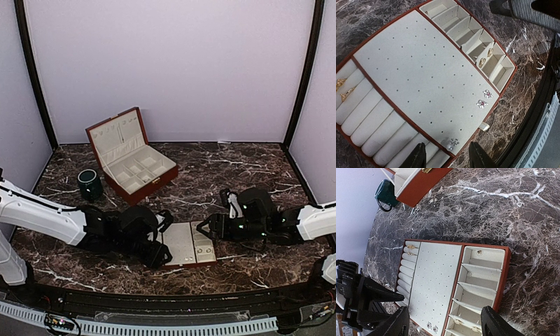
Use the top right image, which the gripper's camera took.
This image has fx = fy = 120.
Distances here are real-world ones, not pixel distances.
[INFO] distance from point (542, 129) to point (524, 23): 263 mm
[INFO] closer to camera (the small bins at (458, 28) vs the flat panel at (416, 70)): the flat panel
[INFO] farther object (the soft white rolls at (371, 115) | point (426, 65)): point (426, 65)
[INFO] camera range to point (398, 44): 110 mm
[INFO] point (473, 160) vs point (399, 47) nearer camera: point (473, 160)
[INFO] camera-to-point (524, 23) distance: 236 mm
